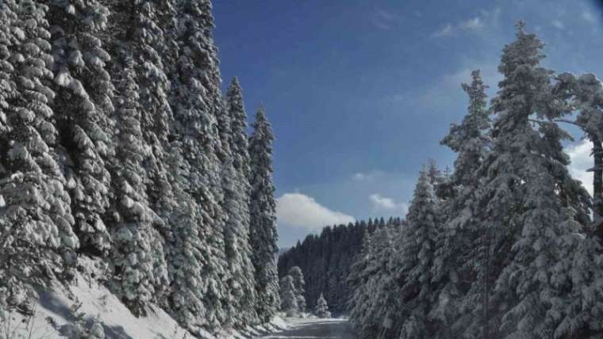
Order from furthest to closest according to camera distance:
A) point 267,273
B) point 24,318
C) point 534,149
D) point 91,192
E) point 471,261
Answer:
1. point 267,273
2. point 471,261
3. point 534,149
4. point 91,192
5. point 24,318

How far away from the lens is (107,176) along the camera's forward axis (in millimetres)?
14828

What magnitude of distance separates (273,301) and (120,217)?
3072 cm

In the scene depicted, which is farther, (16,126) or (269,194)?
(269,194)

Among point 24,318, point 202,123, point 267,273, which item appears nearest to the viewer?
point 24,318

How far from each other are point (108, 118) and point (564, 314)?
16.8m

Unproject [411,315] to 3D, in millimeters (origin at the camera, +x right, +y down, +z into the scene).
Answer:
(6032, 8036, 24109)

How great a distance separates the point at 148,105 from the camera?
782 inches

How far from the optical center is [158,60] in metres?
20.3

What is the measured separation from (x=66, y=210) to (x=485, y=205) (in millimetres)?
17337

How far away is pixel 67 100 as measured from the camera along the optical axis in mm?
14367

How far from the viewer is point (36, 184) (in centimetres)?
1134

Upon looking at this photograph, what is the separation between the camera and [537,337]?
14.9m

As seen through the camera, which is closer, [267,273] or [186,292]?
[186,292]

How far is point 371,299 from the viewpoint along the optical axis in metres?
32.8

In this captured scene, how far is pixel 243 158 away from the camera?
40125mm

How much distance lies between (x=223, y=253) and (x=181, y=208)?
20.4ft

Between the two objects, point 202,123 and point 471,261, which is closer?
point 471,261

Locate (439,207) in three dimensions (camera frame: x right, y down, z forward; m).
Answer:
(8.26, 2.29, 26.19)

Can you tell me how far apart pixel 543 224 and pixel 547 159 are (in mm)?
3066

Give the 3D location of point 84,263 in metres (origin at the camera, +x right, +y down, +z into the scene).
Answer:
(-7.57, 3.28, 15.32)

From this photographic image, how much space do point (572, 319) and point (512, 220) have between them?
527cm

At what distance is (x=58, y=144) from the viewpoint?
13.9 m
